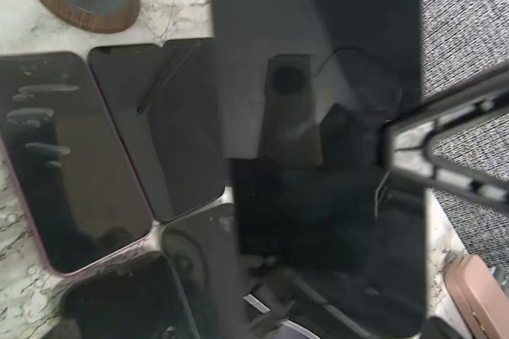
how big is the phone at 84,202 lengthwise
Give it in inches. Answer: around 5.7in
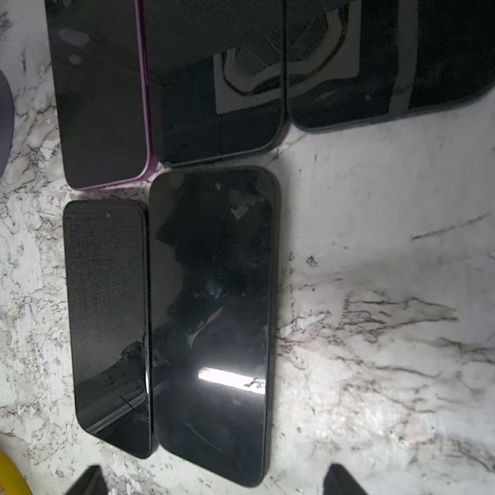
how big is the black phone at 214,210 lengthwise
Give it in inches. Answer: around 5.7in
